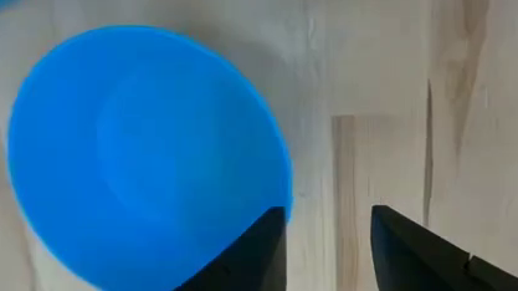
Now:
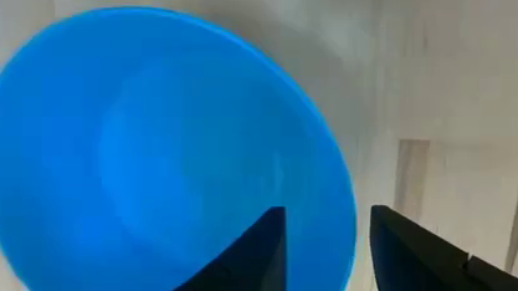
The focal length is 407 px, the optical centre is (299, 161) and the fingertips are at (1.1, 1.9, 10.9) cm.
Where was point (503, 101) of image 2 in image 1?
[404, 80]
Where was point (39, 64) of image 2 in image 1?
[52, 75]
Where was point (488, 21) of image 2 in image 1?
[386, 23]
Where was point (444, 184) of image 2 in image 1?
[369, 147]
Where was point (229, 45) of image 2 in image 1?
[196, 49]
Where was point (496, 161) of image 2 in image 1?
[405, 126]
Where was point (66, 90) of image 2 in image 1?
[72, 95]
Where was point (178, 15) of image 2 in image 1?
[158, 28]
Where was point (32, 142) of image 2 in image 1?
[47, 140]
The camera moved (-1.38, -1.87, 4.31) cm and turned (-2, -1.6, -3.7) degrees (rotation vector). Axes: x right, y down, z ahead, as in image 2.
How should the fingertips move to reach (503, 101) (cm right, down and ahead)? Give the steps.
Same point in image 1: (404, 80)
Lens distortion: small
Without the rotation = (404, 80) rotated by (2, 1.6, 3.7) degrees = (423, 72)
Disparity in x = 423 - 503 = -80 px
Pixels from centre = 423 - 299 = 124 px
Depth = (focal length · move right - pixels from centre · move ahead) / disparity = (407 · (-1.38) - 124 · 4.31) / (-80) = (-561.66 - 534.44) / (-80) = -1096.1 / (-80) = 13.7 cm
Right of the camera = (x - centre x) · depth / focal length = (503 - 299) · 13.7 / 407 = 6.9 cm
Down from the camera = (y - centre y) · depth / focal length = (101 - 161) · 13.7 / 407 = -2.0 cm
Offset = (right, down, depth) - fingertips = (6.9, -2.0, 13.7) - (1.1, 1.9, 10.9) = (5.8, -3.9, 2.8) cm
Between the fingers? no
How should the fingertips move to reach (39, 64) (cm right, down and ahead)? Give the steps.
Same point in image 1: (52, 75)
Lens distortion: small
Without the rotation = (52, 75) rotated by (2, 1.6, 3.7) degrees = (72, 46)
Disparity in x = 72 - 39 = 33 px
Pixels from centre = 72 - 299 = -227 px
Depth = (focal length · move right - pixels from centre · move ahead) / disparity = (407 · (-1.38) - (-227) · 4.31) / 33 = (-561.66 - (-978.37)) / 33 = 416.71 / 33 = 12.6 cm
Right of the camera = (x - centre x) · depth / focal length = (39 - 299) · 12.6 / 407 = -8.0 cm
Down from the camera = (y - centre y) · depth / focal length = (64 - 161) · 12.6 / 407 = -3.0 cm
Offset = (right, down, depth) - fingertips = (-8.0, -3.0, 12.6) - (1.1, 1.9, 10.9) = (-9.1, -4.9, 1.7) cm
Between the fingers? no
